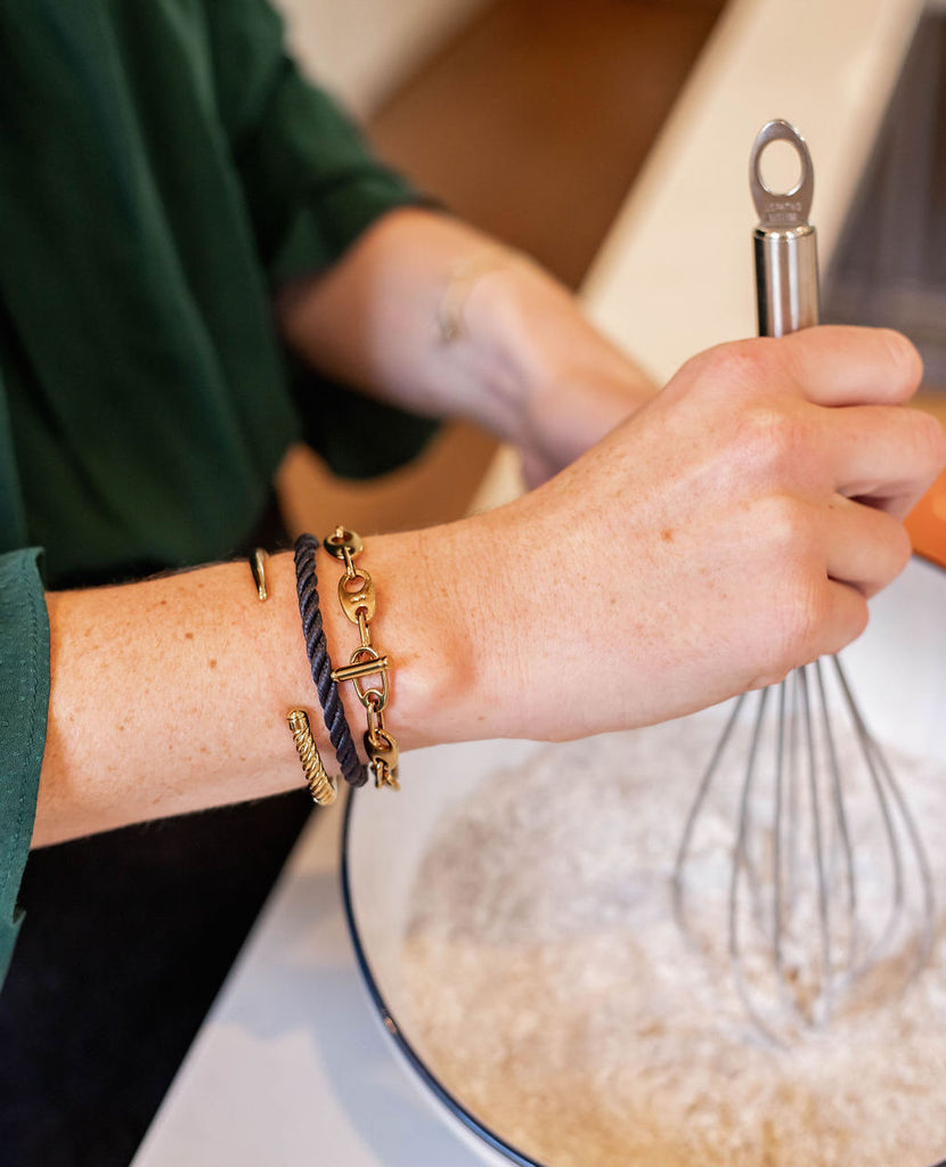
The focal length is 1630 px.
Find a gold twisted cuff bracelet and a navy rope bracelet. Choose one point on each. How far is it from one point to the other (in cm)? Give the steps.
Gold twisted cuff bracelet: at (299, 716), depth ≈ 37.0 cm
Navy rope bracelet: at (324, 661), depth ≈ 36.4 cm
Difference in the image plane ≈ 1.4 cm
Depth difference = 37.0 - 36.4 = 0.6 cm
Distance = √(difference in the image plane² + depth difference²) = √(1.4² + 0.6²) = 1.5 cm
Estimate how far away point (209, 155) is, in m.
0.507
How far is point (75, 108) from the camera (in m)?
0.465
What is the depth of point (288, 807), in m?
0.511
